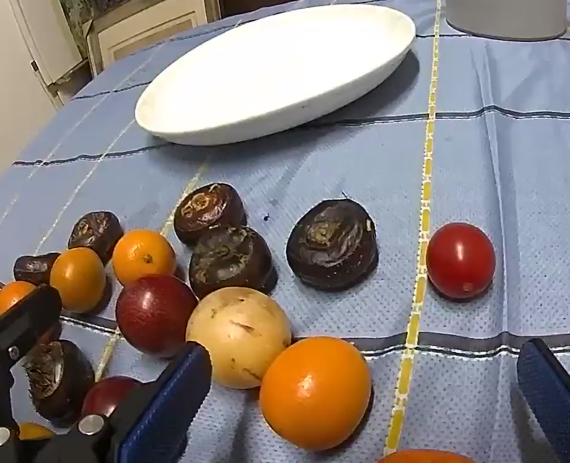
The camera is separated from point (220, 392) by 6 inches.
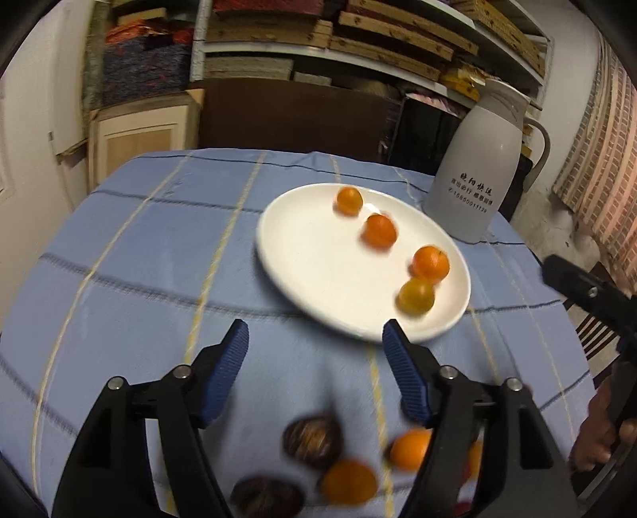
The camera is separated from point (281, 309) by 9 inches.
